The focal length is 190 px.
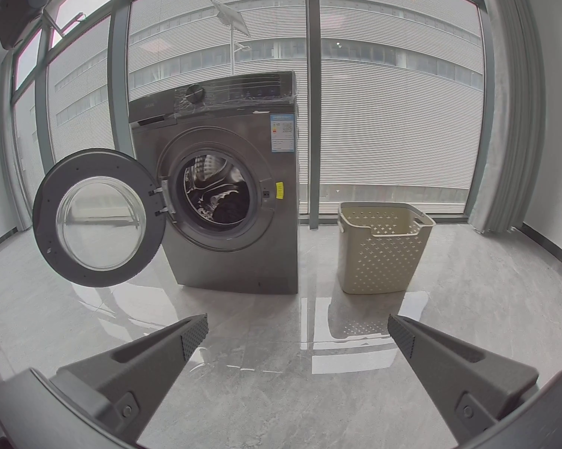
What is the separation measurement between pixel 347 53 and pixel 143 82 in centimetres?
144.9

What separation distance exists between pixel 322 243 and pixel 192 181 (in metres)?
0.827

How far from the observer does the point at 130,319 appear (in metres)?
0.682

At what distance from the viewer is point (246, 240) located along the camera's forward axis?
0.707 meters

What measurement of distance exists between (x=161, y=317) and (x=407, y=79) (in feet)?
6.181

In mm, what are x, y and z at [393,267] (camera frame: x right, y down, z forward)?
(452, 179, 705)

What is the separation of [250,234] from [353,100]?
1.036m

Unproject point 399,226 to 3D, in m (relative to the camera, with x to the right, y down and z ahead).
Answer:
(0.580, 0.014, 0.856)

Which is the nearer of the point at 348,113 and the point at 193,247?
the point at 193,247

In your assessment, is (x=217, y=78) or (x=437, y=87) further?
(x=437, y=87)

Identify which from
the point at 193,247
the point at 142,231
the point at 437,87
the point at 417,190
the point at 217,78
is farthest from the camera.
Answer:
the point at 417,190

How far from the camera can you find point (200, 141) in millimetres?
560

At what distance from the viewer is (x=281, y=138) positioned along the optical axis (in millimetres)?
530

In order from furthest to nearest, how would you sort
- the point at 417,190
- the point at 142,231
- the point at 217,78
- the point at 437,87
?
the point at 417,190
the point at 437,87
the point at 142,231
the point at 217,78

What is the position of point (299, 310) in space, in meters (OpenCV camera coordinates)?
(0.073, 0.350, 0.747)

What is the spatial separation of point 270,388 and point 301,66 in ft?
5.196

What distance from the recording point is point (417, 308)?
2.195ft

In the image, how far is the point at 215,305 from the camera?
0.786m

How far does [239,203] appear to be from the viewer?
0.728m

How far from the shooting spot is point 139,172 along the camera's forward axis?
0.543m

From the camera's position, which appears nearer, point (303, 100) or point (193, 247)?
point (193, 247)

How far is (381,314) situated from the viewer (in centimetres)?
68.3

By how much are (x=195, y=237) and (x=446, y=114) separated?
1742 millimetres
